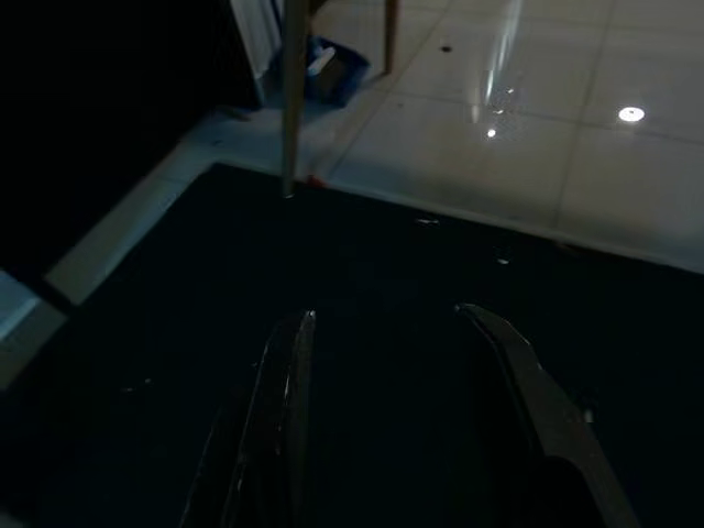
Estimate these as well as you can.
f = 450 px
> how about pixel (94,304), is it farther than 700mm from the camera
yes
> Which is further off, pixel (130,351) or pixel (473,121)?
pixel (473,121)
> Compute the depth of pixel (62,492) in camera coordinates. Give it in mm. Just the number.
820
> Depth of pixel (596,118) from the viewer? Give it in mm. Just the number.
1227
